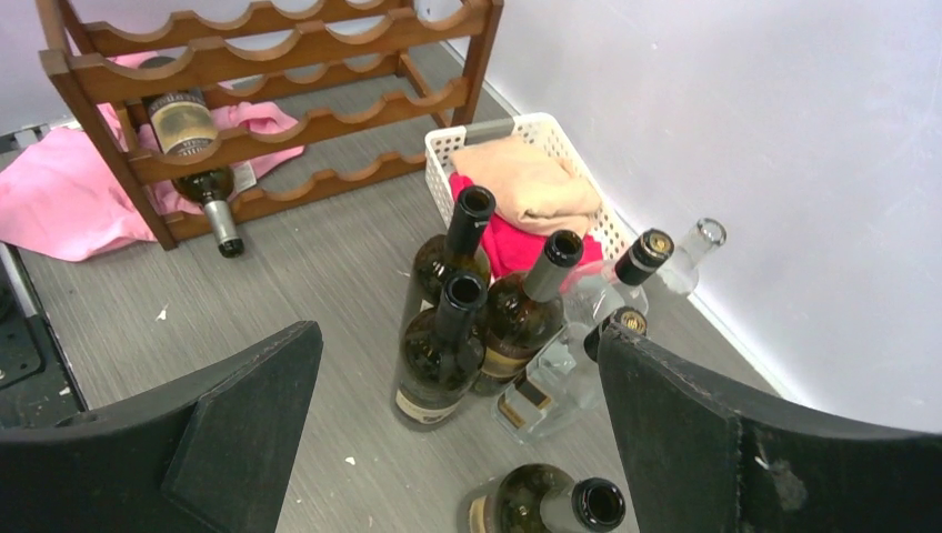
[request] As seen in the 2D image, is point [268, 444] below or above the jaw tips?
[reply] below
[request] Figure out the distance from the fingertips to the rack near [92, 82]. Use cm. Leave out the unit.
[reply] 43.2
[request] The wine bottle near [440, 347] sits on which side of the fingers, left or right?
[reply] left
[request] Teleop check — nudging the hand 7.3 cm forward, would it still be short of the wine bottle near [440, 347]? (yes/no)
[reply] yes
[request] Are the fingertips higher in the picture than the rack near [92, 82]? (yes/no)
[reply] no
